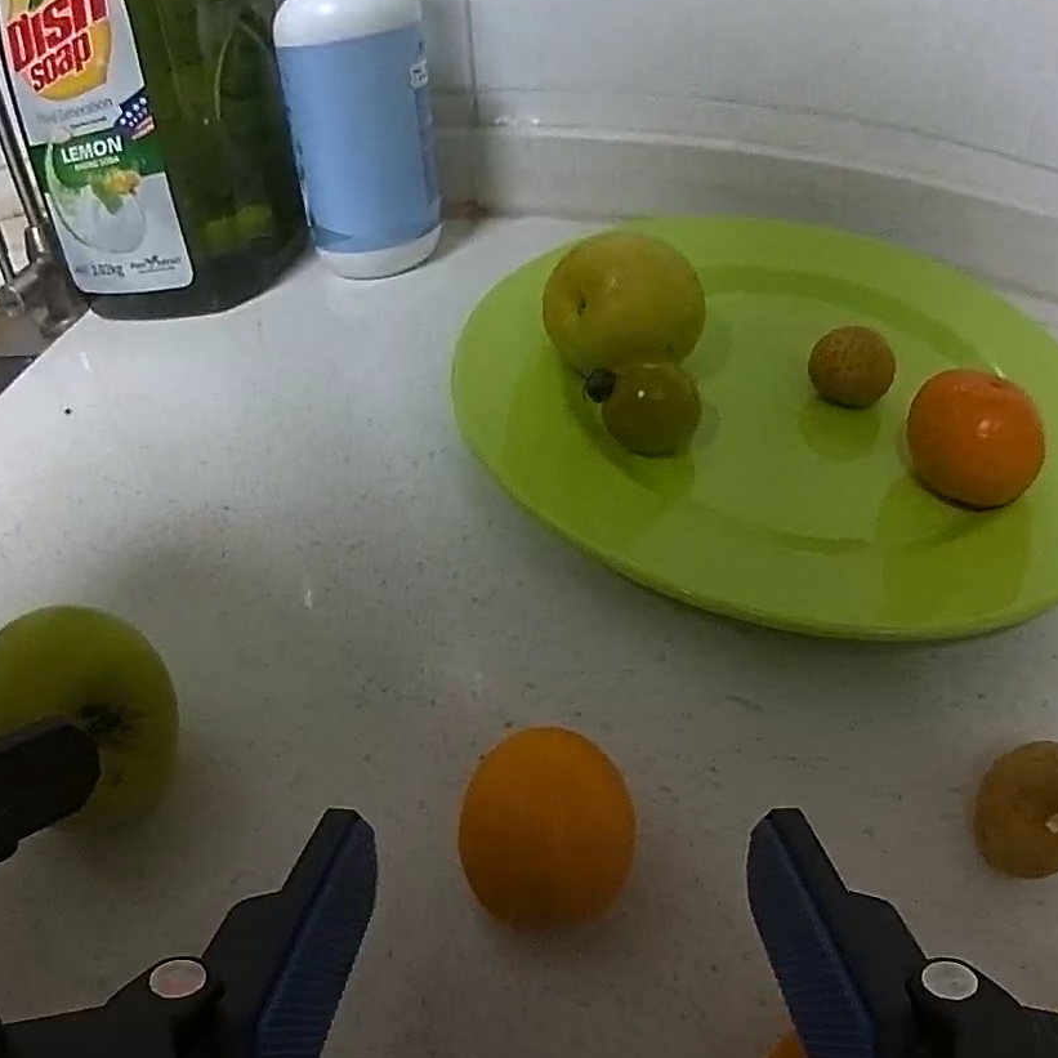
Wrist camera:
**Question:** Toward the brown fruit at pixel x=1040, y=808: must the loose orange at pixel x=544, y=842 shift left or right in the frame?
**Answer:** right

**Question:** Is the loose orange at pixel x=544, y=842 wider than 2 in in width? Yes or no?
**Answer:** no

